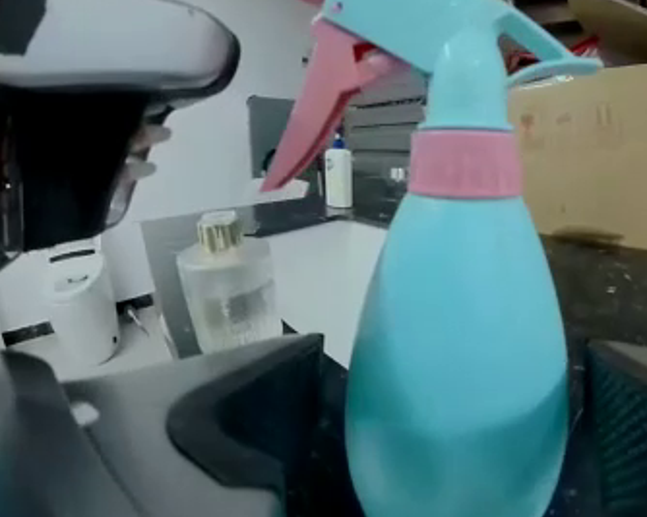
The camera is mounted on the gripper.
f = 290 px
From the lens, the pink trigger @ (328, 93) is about 8.0 cm away.
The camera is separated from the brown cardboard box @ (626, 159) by 23.4 cm.
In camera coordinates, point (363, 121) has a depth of 103.4 cm.
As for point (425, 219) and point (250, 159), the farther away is point (250, 159).
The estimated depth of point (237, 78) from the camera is 216.2 cm.
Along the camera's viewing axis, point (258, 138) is 221.0 cm out.
